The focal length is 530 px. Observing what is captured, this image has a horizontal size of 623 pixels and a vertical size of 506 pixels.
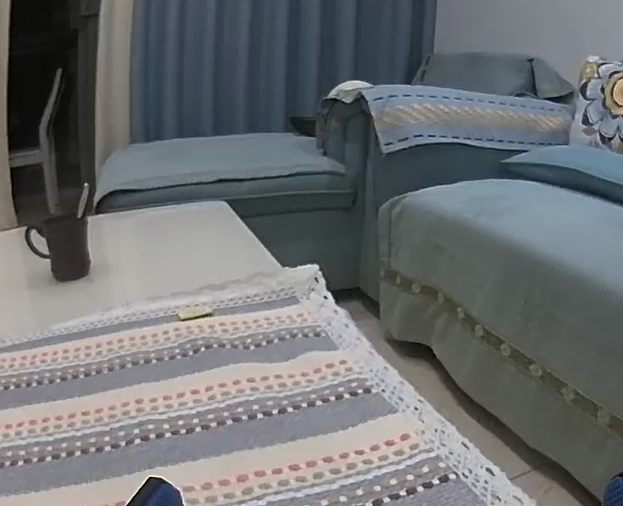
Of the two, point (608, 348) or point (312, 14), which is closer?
point (608, 348)

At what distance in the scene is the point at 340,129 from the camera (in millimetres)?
1569

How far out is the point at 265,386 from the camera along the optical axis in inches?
18.02

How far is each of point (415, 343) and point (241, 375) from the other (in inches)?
37.28

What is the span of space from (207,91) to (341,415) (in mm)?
2154

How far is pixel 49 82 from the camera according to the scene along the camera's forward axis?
2884mm

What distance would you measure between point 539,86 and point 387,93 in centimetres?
86.8

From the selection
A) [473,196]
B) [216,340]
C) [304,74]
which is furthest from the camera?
[304,74]

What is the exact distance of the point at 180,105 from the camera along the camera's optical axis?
229.5 centimetres

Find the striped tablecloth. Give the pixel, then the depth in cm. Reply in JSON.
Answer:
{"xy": [224, 454], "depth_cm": 36.7}

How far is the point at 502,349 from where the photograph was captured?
36.86 inches

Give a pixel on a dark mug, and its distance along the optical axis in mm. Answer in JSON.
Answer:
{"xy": [64, 247], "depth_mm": 745}

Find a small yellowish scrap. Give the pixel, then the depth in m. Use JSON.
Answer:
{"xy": [195, 311], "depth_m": 0.605}

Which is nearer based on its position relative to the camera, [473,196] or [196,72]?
[473,196]

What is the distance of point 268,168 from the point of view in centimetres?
148.2

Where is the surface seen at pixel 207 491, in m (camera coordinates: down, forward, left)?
(0.159, 0.329, 0.076)

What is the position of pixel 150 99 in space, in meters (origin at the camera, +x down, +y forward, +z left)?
(-0.705, 2.241, 0.737)

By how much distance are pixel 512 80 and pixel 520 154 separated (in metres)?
0.652

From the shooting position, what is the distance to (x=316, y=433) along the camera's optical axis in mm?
390

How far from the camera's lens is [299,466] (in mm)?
353
